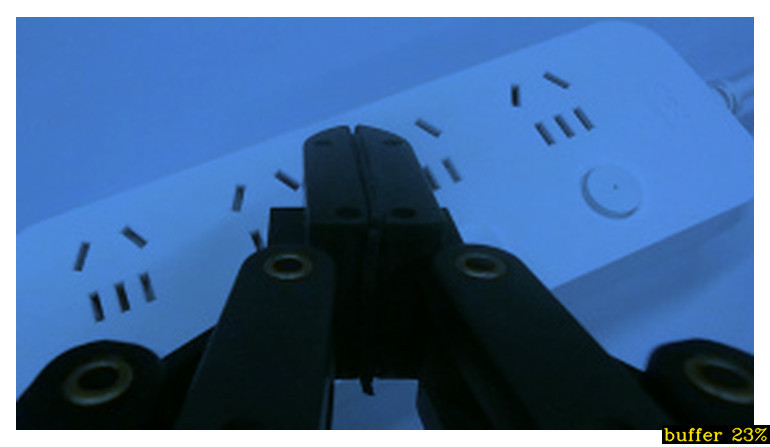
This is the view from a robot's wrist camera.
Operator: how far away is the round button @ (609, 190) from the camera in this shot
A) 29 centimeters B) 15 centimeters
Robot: B
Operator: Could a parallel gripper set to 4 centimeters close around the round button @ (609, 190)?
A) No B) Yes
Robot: B
